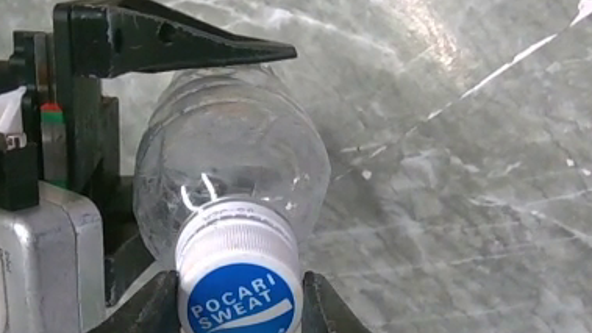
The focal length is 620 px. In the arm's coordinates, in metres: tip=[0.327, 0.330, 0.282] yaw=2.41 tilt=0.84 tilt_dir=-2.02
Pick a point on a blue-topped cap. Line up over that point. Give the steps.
Blue-topped cap: at (239, 297)
Going straight down, the gripper lands at: (239, 288)
Offset right in the picture: about 0.004 m
Offset up in the picture: about 0.001 m
Picture right, in the arm's axes = (cos(yaw), sin(yaw)) = (cos(2.41), sin(2.41)) = (-0.744, 0.668)
Picture up, in the arm's axes = (-sin(yaw), cos(yaw)) = (-0.668, -0.744)
Move = offset right * picture right + offset up * picture up = 0.004 * (-0.744, 0.668) + 0.001 * (-0.668, -0.744) = (-0.004, 0.002) m
Goal = tip + move = (0.327, 0.330) + (-0.004, 0.002) = (0.323, 0.332) m
Length of the move = sqrt((-0.004)^2 + 0.002^2) = 0.004 m
Lined up already (within 0.02 m)? 0.004 < 0.02, so yes
